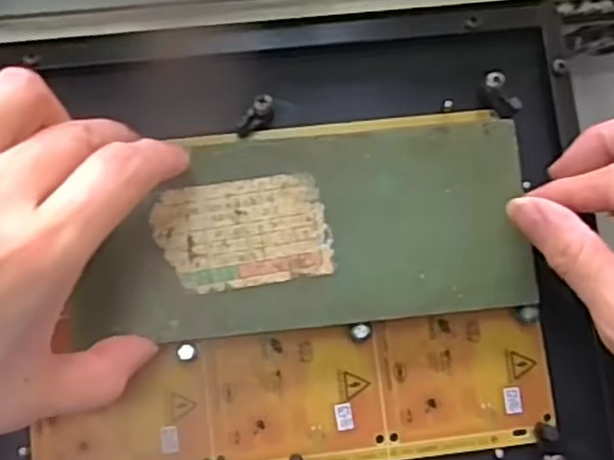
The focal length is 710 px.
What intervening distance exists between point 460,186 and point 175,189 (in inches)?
4.61

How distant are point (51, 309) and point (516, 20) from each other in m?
0.229

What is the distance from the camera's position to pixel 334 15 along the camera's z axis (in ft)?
1.049

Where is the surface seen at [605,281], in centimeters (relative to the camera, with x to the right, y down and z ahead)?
(10.7, 1.9, 25.3)

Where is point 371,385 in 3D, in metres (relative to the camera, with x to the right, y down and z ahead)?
(0.027, 0.064, 0.292)

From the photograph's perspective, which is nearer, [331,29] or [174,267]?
[174,267]

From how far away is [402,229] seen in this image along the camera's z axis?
29.0cm

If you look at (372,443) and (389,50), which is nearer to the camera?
(372,443)

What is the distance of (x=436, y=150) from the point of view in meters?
0.297

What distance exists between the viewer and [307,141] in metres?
0.296

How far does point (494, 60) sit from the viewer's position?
0.314 m

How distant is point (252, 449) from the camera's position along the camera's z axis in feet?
0.938

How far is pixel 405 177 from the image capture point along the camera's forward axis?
0.294 m

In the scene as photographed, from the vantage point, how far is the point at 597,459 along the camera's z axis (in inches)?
11.41

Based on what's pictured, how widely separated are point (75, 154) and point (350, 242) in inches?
4.43

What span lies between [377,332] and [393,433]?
0.042 m

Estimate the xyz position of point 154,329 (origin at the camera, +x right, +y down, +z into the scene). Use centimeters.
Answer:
(-6.0, 3.9, 27.7)

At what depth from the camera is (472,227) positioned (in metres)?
0.290

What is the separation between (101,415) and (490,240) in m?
0.174

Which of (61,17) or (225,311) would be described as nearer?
(225,311)

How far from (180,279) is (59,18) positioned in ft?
0.424
